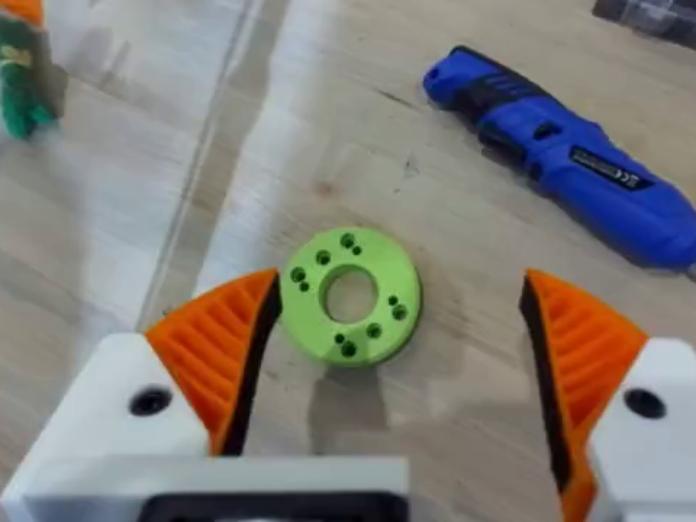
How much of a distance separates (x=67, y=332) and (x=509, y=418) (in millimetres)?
255

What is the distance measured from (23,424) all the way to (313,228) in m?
0.20

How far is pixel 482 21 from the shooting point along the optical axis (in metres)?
0.33

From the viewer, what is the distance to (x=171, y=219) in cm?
33.1

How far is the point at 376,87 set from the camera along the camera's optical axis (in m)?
0.33

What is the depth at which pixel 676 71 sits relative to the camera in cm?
29.7

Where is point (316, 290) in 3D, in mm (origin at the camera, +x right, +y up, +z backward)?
(-16, -16, -282)

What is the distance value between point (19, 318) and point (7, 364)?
27 mm

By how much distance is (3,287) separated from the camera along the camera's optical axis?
338 mm

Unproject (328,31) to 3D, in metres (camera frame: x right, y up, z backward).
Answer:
(-0.013, 0.151, -0.348)

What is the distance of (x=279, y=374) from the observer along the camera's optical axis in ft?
0.96

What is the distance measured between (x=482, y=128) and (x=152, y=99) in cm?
21.7

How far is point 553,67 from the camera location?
31.1 cm

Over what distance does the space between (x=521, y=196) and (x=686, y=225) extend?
8.4cm

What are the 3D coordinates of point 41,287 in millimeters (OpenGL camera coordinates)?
(-185, -16, -334)

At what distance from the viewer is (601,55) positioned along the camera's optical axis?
0.31 m

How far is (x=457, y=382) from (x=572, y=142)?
5.44 inches

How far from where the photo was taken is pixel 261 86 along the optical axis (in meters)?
0.35
